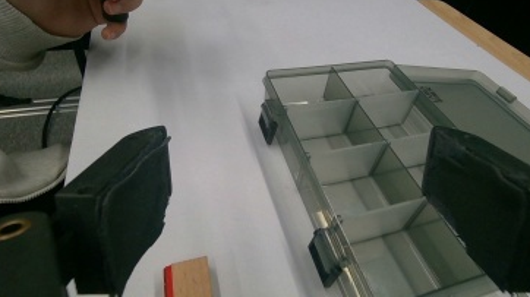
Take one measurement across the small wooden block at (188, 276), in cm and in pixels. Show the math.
Real span ≈ 2.5 cm
Opposite edges: (164, 276), (210, 276)
Apparent span = 210 - 164 = 46 px
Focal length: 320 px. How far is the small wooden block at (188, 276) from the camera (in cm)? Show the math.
Depth = focal length * real span / apparent span = 320 * 2.5 / 46 = 17.4 cm
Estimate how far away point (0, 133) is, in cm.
108.8
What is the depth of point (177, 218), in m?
0.216
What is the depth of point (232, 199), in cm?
23.1
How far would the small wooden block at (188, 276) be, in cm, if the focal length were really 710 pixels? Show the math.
Depth = focal length * real span / apparent span = 710 * 2.5 / 46 = 38.6 cm
